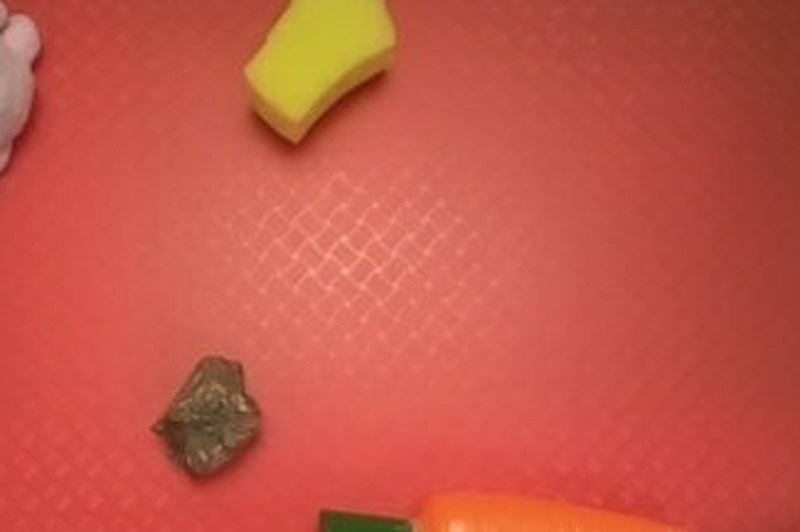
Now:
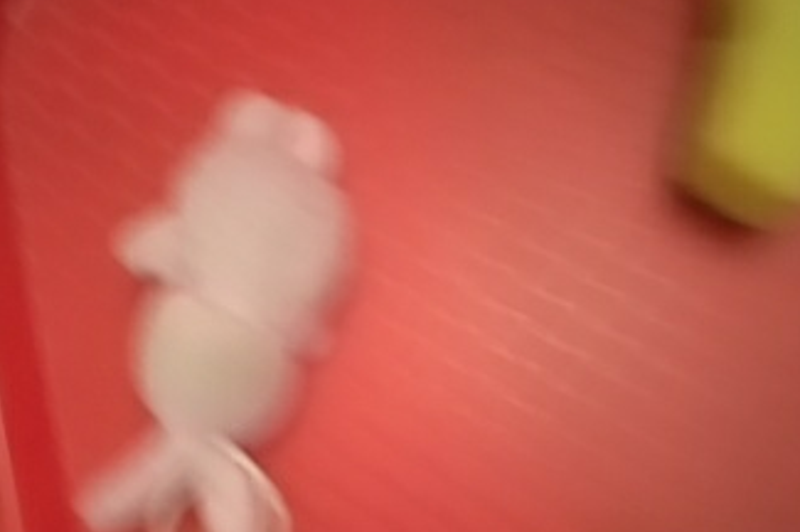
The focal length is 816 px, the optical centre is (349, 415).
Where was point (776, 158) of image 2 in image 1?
[283, 88]
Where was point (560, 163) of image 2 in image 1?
[182, 79]
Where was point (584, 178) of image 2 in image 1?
[196, 92]
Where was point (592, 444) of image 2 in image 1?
[162, 258]
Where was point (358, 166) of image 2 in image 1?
[54, 56]
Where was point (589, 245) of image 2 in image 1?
[189, 133]
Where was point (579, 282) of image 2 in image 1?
[177, 155]
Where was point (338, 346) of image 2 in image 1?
[14, 166]
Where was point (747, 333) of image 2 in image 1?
[276, 207]
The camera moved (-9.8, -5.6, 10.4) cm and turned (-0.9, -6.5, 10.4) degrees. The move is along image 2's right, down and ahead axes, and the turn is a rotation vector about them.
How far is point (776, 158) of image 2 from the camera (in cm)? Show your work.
In image 1: (283, 88)
Lens distortion: too large to triangulate
Depth by eye ≈ 16.1 cm
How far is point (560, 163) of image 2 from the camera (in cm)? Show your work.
In image 1: (182, 79)
Lens distortion: small
With the camera's turn undone = (182, 79) rotated by (0.9, 6.5, -10.4) degrees = (218, 98)
Disparity in x = 218 − 560 = -342 px
Pixels from centre = 218 − 349 = -131 px
Depth = (focal length × move right − pixels from centre × move ahead) ÷ disparity = (816 × (-9.8) − (-131) × 10.4) ÷ (-342) = (-7996.8 − (-1362.4)) ÷ (-342) = -6634.4 ÷ (-342) = 19.4 cm
